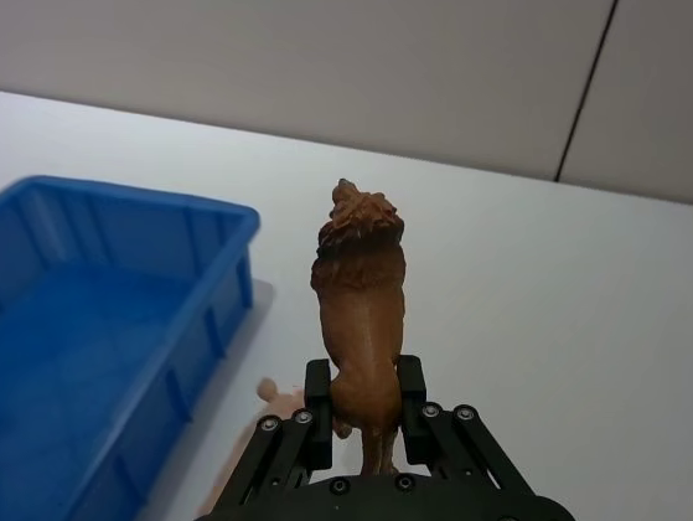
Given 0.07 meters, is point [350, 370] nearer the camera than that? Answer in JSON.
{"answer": false}

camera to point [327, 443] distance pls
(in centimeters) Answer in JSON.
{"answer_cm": 14.4}

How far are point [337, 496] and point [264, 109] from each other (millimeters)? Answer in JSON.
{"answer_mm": 492}

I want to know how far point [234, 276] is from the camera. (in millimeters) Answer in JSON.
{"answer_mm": 313}

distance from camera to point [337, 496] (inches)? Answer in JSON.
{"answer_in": 4.3}

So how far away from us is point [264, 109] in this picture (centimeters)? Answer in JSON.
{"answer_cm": 54.0}

